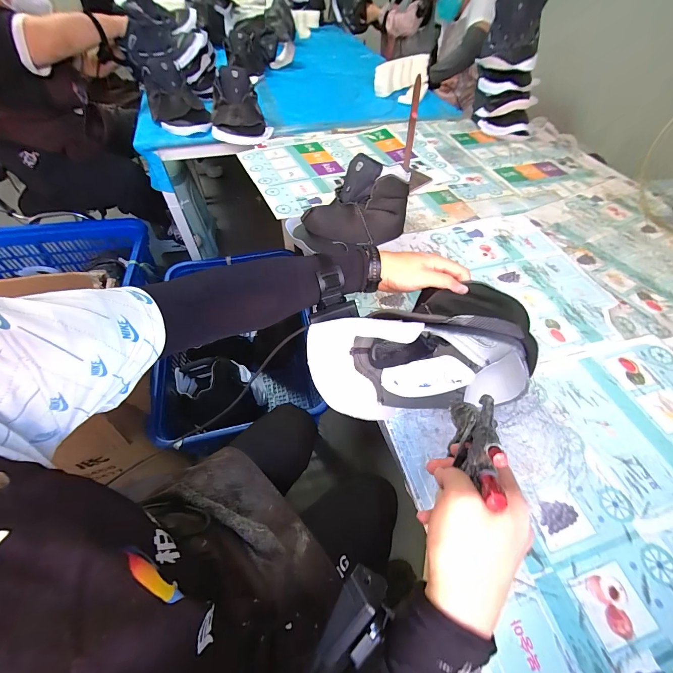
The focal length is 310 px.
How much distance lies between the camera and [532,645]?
1.023 feet

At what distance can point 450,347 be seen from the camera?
0.49 meters

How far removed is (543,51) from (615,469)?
1.82 metres

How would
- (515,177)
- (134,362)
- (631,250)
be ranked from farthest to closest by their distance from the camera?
(515,177) > (631,250) > (134,362)

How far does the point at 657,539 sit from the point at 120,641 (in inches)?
21.92

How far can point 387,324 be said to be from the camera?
34.4 cm

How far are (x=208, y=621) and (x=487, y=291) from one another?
0.50m

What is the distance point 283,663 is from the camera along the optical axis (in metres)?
0.41

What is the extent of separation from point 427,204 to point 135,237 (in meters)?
1.19

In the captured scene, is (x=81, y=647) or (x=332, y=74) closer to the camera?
(x=81, y=647)

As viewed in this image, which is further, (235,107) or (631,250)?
(235,107)

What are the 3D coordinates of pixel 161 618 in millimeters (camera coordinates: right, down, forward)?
(-136, 219, 240)

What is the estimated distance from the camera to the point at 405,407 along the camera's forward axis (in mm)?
459

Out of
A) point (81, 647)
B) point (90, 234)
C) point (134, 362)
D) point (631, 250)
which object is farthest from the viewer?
point (90, 234)

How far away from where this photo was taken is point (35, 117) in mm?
1129

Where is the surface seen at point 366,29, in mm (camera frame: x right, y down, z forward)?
(199, -2072, 2082)

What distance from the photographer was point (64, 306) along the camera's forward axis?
0.27m

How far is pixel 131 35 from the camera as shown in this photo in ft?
3.45

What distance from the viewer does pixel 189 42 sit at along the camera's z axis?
1.05 metres

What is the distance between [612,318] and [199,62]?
1.62 m

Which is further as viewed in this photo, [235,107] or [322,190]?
[235,107]

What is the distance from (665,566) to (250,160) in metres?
1.16

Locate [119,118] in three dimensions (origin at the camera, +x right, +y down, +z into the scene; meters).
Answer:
(-1.129, -1.134, 1.610)
